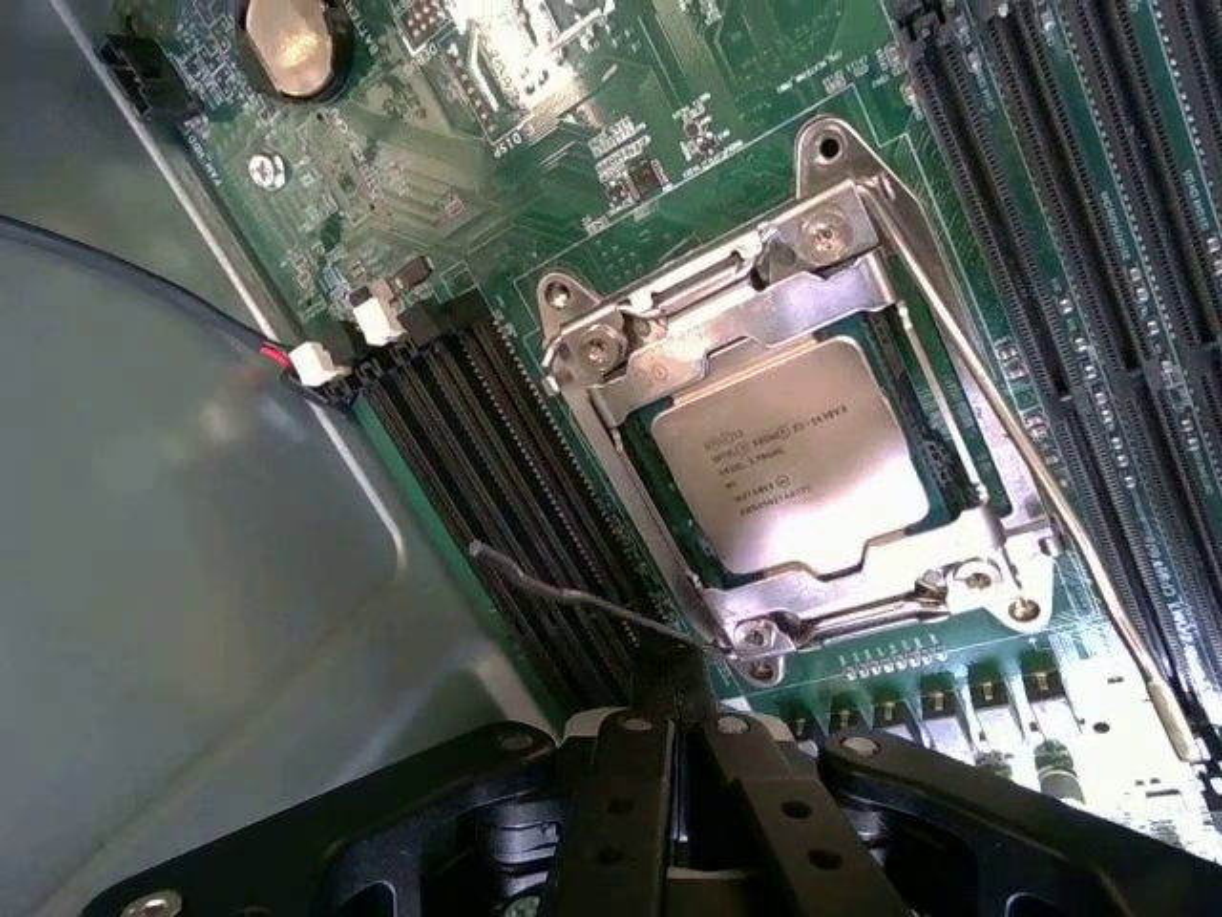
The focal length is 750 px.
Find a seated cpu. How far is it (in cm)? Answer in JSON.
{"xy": [812, 469], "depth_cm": 14.1}
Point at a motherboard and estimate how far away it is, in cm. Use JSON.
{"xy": [480, 172], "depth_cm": 14.7}
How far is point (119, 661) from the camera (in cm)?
12.3
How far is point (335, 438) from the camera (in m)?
0.178
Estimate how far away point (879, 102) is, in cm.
12.1
